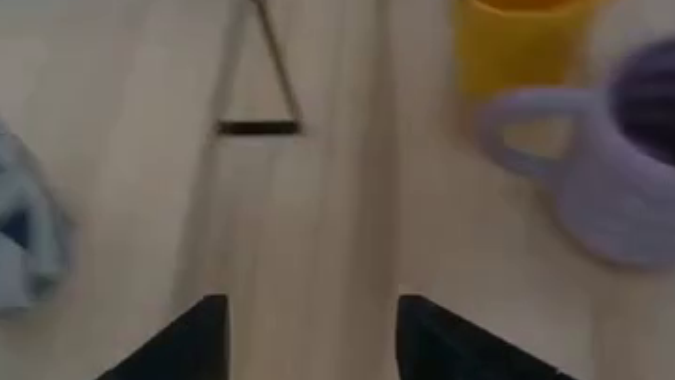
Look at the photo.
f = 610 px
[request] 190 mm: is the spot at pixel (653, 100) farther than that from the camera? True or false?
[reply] true
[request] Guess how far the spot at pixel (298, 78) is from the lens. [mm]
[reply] approx. 460 mm
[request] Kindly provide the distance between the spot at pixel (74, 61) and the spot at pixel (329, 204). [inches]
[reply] approx. 7.2 in
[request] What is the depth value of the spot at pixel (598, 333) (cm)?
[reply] approx. 34.9 cm
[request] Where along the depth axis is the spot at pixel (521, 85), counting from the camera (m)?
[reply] approx. 0.399 m
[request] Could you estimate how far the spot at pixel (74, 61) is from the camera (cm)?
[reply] approx. 30.1 cm
